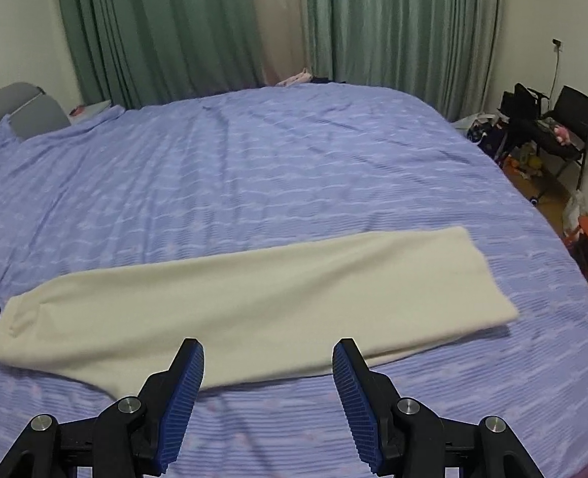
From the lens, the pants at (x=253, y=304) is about 19 inches away.
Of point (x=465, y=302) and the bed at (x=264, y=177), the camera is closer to point (x=465, y=302).
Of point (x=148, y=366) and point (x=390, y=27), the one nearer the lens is point (x=148, y=366).
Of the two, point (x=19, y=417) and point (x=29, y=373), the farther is point (x=29, y=373).
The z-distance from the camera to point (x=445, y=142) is 38 inches.
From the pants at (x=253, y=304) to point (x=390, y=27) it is 88 inches.
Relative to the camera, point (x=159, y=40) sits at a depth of 68 inches.
